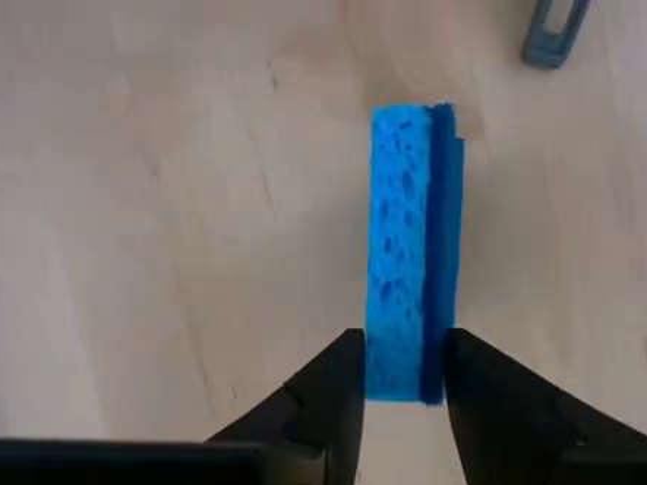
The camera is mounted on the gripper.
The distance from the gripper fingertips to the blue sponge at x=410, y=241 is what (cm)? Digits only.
2.8
